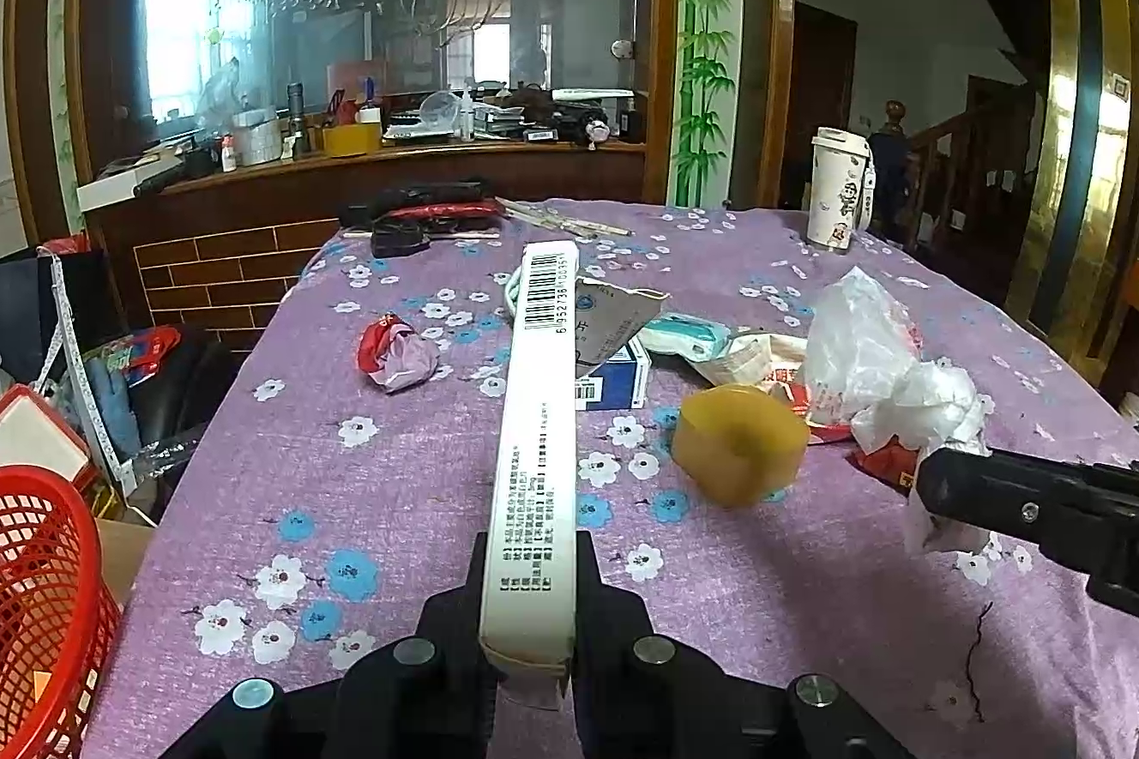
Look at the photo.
- Jaw opening for the flat white medicine box, in mm? Just the number.
= 15
- As seen in the photo, which lies farther from the camera: the flat white medicine box or the purple flowered table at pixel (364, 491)?
= purple flowered table
- Could you estimate how far the crumpled red wrapper is from the camera, in mm? Just the number.
= 332
